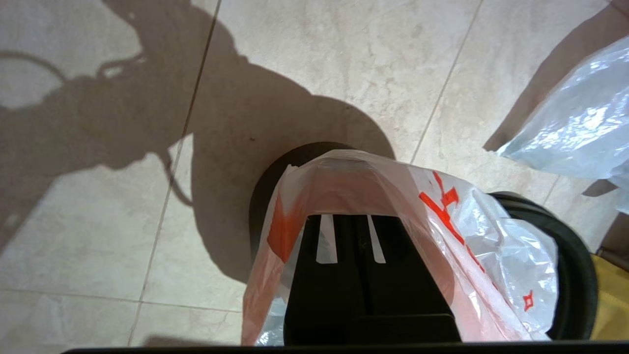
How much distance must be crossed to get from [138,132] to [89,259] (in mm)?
172

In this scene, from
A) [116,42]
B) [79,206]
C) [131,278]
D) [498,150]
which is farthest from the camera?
[498,150]

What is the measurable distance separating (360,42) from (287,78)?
3.95 inches

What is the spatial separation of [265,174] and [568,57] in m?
0.491

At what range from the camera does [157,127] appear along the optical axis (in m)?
0.358

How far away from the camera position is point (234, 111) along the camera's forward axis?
37.5 centimetres

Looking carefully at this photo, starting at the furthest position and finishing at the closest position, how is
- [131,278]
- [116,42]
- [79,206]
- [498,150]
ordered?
1. [498,150]
2. [131,278]
3. [79,206]
4. [116,42]

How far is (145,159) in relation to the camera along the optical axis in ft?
1.199

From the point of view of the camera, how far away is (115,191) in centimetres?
36.8

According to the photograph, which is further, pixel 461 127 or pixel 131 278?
pixel 461 127

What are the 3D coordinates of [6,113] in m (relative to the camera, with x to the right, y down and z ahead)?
(-0.308, -0.069, 0.316)

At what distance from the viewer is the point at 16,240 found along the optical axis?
1.168 feet

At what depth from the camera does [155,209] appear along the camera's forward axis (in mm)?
387

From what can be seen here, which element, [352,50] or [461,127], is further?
[461,127]

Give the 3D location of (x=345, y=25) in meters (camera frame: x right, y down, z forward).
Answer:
(0.035, -0.187, 0.376)

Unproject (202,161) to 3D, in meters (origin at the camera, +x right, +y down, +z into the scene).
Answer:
(-0.136, -0.026, 0.384)

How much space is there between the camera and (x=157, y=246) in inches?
15.88

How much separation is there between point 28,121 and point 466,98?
0.529 meters

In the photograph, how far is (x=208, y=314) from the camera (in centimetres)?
45.7

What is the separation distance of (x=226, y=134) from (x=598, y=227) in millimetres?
735

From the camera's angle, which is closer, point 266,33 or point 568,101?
point 266,33

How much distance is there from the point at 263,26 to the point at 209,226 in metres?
0.251

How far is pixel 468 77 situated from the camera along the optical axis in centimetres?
44.5
